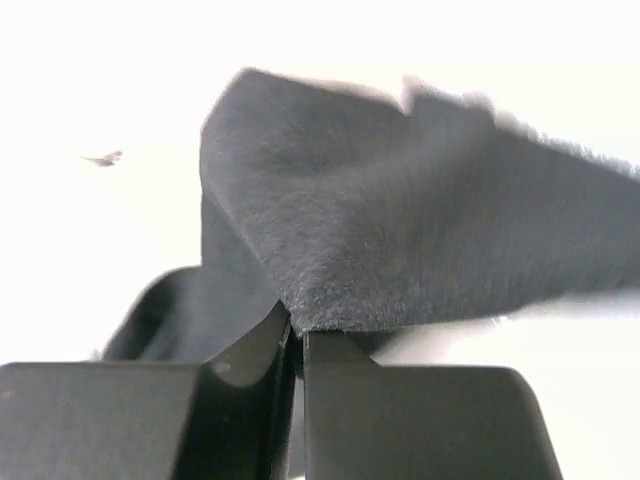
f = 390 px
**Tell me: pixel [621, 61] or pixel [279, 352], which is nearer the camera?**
pixel [279, 352]

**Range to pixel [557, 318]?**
0.343 m

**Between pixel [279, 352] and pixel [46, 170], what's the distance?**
0.952 m

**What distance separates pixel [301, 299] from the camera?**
0.121 m

